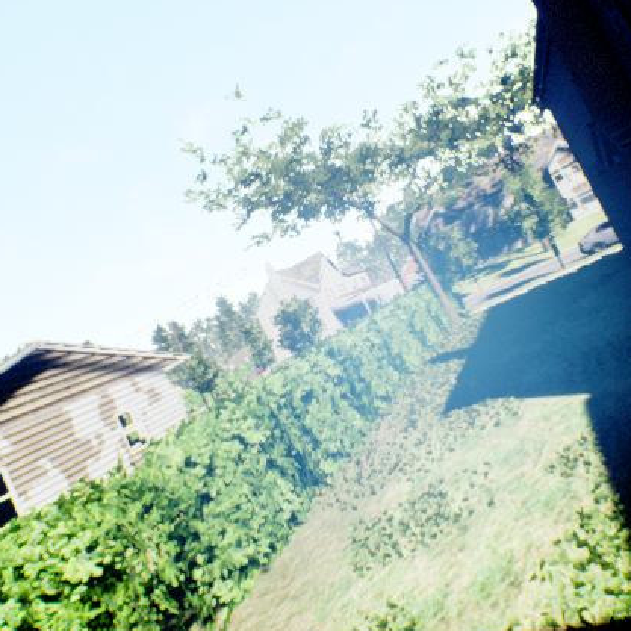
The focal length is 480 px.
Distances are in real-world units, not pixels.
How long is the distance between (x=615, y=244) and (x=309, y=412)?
27332 millimetres

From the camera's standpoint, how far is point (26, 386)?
51.6ft

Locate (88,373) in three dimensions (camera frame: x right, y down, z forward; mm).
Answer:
(-8048, 1986, 17739)

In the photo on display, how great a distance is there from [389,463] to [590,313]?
6867 mm

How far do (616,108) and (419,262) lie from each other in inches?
641

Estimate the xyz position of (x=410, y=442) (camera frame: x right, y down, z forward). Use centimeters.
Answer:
(190, 247, 967)

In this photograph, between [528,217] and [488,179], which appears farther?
[488,179]

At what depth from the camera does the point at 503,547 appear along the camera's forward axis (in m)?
5.12

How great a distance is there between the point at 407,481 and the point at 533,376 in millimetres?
3801

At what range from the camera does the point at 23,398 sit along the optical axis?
15.5 m

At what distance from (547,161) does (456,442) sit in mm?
52598

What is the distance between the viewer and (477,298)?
3807cm

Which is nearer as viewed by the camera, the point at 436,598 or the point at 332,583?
the point at 436,598

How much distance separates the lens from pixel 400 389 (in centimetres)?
1478

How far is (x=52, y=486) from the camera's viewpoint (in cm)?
1522

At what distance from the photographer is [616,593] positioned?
12.5 feet

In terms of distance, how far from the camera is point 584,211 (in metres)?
51.5

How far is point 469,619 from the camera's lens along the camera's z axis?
14.5 ft

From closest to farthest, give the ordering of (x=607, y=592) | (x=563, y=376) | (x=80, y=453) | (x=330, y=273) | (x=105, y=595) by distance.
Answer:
(x=607, y=592), (x=105, y=595), (x=563, y=376), (x=80, y=453), (x=330, y=273)

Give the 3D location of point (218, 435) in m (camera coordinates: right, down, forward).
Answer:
(-1.73, 2.13, 9.01)

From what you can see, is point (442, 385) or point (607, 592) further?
point (442, 385)

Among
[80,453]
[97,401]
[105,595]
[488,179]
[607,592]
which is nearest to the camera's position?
[607,592]

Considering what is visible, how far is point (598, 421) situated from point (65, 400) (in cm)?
1584
